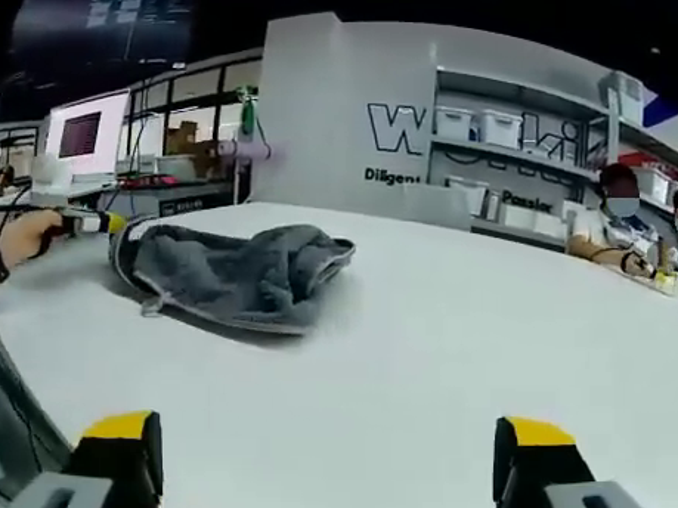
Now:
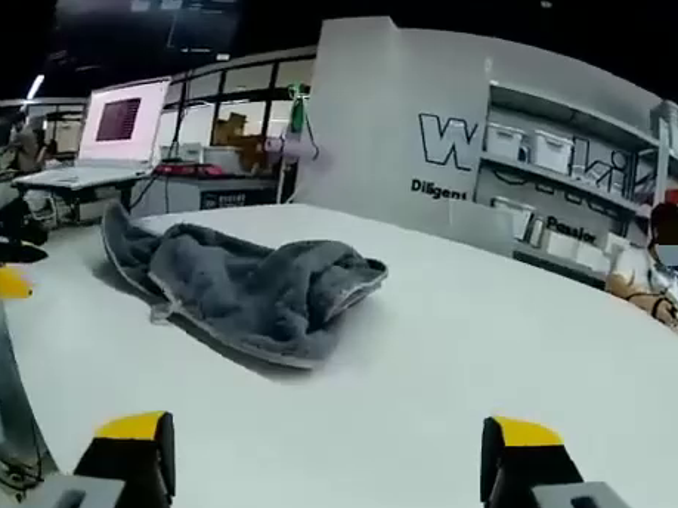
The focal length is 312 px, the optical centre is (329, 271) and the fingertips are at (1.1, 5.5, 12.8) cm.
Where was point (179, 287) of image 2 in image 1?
[165, 281]
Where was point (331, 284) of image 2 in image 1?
[308, 260]
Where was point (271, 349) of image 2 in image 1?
[262, 320]
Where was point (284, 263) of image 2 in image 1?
[260, 249]
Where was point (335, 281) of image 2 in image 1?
[311, 257]
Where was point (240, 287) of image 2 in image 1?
[221, 275]
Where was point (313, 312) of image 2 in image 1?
[295, 286]
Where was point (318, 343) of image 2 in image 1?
[304, 311]
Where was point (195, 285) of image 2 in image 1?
[181, 277]
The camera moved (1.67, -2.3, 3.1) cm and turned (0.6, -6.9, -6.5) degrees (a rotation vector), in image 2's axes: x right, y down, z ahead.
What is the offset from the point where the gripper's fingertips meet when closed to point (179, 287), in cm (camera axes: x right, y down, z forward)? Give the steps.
Same point in image 1: (165, 281)
Lens distortion: too large to triangulate
Depth by eye: about 32.0 cm
Right of the camera: about -16.8 cm
Down from the camera: about 1.7 cm
From the fingertips = (right, down, depth) - fingertips = (-16.8, 1.7, 32.0) - (1.1, 5.5, 12.8) = (-17.9, -3.8, 19.2) cm
Would the fingertips close on that exact spot? no
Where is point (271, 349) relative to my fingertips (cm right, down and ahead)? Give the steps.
Same point in image 1: (262, 320)
Lens distortion: small
Corrected for the turn = (262, 320) rotated by (-0.6, 6.9, 6.5) degrees = (295, 317)
Disparity in y = 317 - 349 = -32 px
Pixels from centre = 317 - 271 = 46 px
Depth = (focal length * move down - pixels from centre * move ahead) / disparity = (312 * (-2.3) - 46 * 3.1) / (-32) = (-717.6 - 142.6) / (-32) = -860.2 / (-32) = 26.9 cm
Right of the camera: about -5.3 cm
Down from the camera: about 6.9 cm
From the fingertips = (right, down, depth) - fingertips = (-5.3, 6.9, 26.9) - (1.1, 5.5, 12.8) = (-6.4, 1.4, 14.1) cm
Would the fingertips close on that exact spot? no
